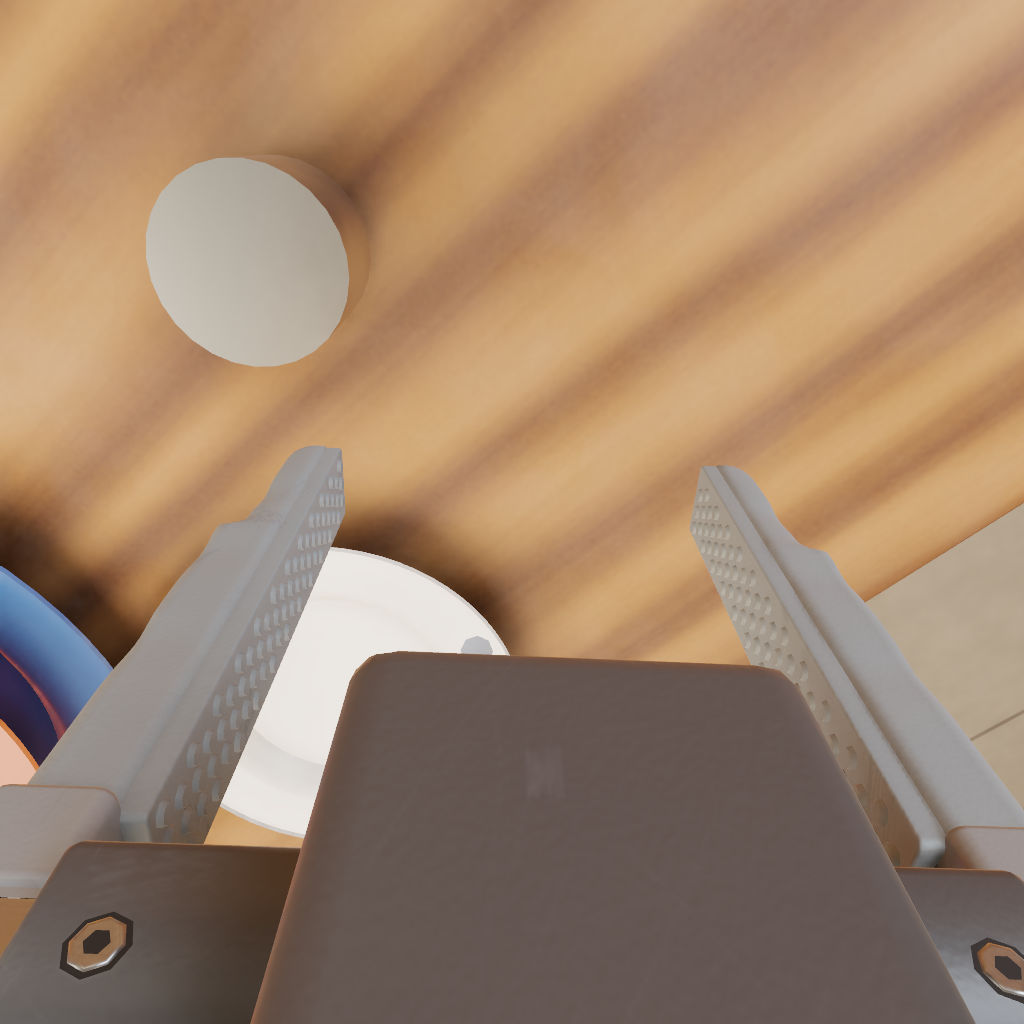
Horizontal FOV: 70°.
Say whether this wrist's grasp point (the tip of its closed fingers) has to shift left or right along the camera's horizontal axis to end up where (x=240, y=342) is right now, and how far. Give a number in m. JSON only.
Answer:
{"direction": "left", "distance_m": 0.078}

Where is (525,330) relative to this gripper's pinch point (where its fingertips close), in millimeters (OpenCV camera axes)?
(2, -54, 69)

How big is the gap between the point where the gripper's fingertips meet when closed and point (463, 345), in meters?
0.089

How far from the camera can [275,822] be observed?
12.48 inches

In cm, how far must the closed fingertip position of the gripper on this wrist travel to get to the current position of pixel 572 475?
9.5

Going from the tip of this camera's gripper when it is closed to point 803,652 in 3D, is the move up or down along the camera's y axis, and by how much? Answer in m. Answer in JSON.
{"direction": "down", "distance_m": 0.026}

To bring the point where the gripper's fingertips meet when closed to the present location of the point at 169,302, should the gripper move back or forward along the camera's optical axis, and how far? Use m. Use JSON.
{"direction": "forward", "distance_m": 0.032}

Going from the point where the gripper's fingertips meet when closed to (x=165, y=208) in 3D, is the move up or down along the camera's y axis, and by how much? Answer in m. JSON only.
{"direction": "up", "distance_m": 0.074}

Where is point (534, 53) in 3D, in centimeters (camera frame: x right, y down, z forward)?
(0.6, -12.8, 20.3)

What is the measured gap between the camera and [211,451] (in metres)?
0.257

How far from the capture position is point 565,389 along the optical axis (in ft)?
0.810

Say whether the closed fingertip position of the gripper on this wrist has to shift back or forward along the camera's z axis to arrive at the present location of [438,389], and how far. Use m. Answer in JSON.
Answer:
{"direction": "forward", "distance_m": 0.078}

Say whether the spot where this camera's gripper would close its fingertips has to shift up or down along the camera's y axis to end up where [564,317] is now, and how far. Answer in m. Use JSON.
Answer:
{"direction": "up", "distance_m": 0.058}

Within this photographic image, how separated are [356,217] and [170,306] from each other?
59mm

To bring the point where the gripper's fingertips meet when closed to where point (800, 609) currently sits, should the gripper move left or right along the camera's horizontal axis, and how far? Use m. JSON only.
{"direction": "right", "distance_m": 0.044}

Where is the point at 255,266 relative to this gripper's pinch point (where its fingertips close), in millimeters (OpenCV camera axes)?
(-71, -61, 27)

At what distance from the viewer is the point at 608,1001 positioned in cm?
3.0

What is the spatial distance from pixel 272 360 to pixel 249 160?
0.051 meters

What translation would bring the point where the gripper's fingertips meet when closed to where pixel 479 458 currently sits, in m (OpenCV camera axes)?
(-0.014, -0.014, 0.090)

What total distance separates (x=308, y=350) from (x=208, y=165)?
51 millimetres
